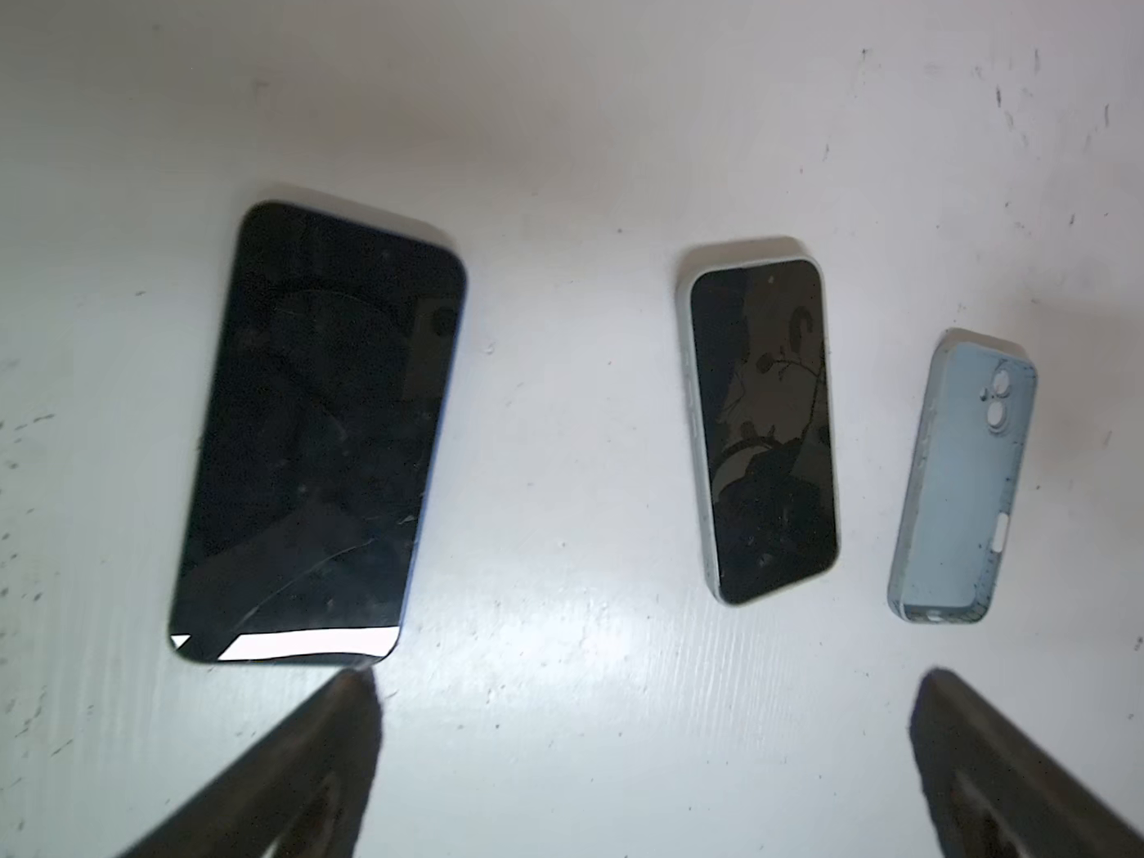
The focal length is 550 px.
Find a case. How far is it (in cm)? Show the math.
Location: (961, 482)
Endpoints: (937, 621), (991, 338)
Span in the image = √((991 - 937)² + (621 - 338)²) = 288 px
Actual span ≈ 15.8 cm
Depth = focal length · actual span / span in the image = 550 · 15.8 / 288 = 30.2 cm
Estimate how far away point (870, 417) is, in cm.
29.0
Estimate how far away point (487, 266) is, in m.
0.211
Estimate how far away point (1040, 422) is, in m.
0.342
